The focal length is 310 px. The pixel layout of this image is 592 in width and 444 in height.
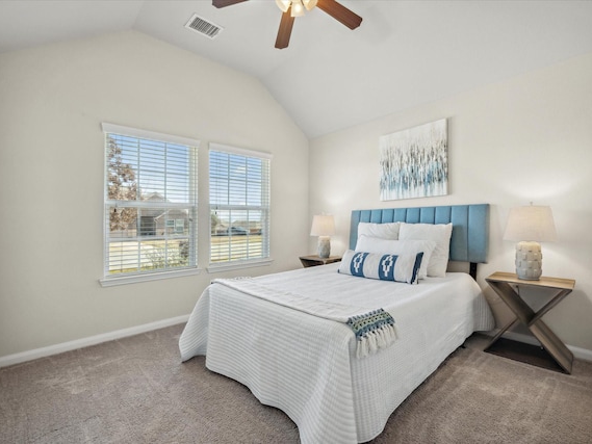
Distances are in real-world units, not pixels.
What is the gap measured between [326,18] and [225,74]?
4.73ft

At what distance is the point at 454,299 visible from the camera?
98.2 inches

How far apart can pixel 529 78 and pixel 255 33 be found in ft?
8.65

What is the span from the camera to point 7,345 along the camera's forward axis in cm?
254

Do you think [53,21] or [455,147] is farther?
[455,147]

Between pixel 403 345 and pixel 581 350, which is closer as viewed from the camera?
pixel 403 345

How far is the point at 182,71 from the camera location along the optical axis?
11.5ft

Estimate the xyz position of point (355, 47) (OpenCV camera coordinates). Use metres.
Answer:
(0.61, -1.79, 3.22)

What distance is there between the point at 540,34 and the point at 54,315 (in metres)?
4.65

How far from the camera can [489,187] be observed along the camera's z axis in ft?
9.82

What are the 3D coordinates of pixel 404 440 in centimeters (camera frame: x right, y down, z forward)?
(55, 111, 159)

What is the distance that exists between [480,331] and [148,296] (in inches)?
129

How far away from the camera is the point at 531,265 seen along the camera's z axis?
97.1 inches

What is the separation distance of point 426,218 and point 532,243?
100 cm

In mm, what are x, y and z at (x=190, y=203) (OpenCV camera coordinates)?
(-1180, -210, 3572)

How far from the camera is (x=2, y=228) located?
2513 mm

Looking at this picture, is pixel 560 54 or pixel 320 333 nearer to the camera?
pixel 320 333

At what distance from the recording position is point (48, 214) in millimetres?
2710

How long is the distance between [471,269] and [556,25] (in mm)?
2117

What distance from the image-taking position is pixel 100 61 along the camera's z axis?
297cm

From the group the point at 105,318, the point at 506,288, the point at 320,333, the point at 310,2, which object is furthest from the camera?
the point at 105,318

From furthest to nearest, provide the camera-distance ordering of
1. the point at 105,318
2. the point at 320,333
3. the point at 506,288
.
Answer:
the point at 105,318 > the point at 506,288 > the point at 320,333

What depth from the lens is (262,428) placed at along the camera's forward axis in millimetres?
1703
